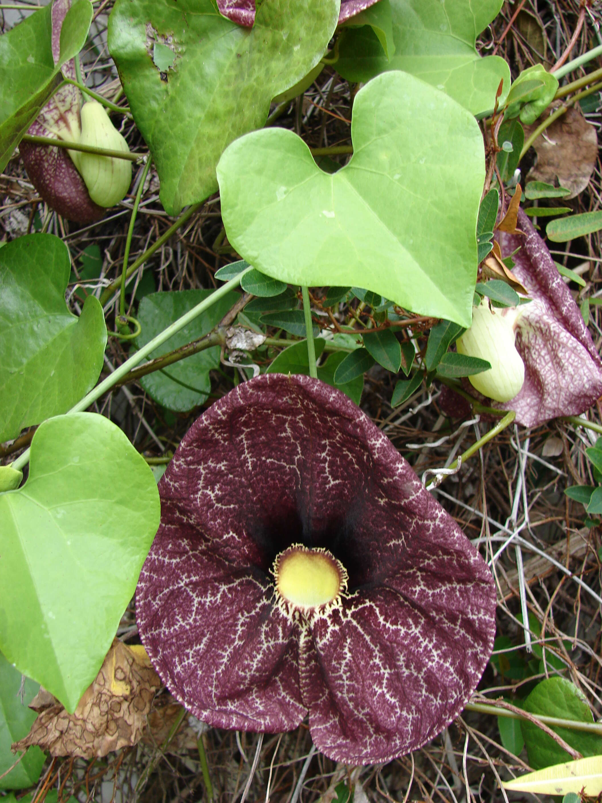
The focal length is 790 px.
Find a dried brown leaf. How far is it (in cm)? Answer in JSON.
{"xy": [99, 709], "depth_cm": 18.9}
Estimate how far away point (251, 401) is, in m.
0.17
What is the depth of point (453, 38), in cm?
20.3
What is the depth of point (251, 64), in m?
0.18
